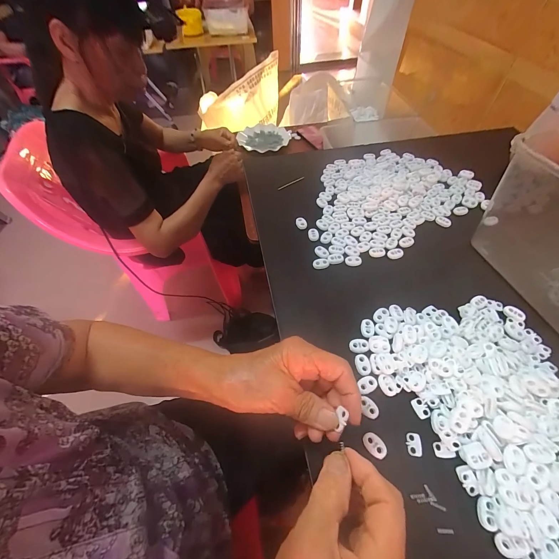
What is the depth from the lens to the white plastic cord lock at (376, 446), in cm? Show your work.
Edge pixels: (364, 434), (385, 457)
Real span parallel to the image plane: about 2.8 cm
Apparent span = sqrt((385 - 364)^2 + (457 - 434)^2) = 31 px
Focal length: about 270 px
Distance = focal length * real span / apparent span = 270 * 2.8 / 31 = 24.4 cm
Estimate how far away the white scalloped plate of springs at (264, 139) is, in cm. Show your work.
Edge pixels: (236, 138), (292, 138)
Real span parallel to the image plane: about 20.7 cm
Apparent span = 292 - 236 = 56 px
Distance = focal length * real span / apparent span = 270 * 20.7 / 56 = 99.8 cm
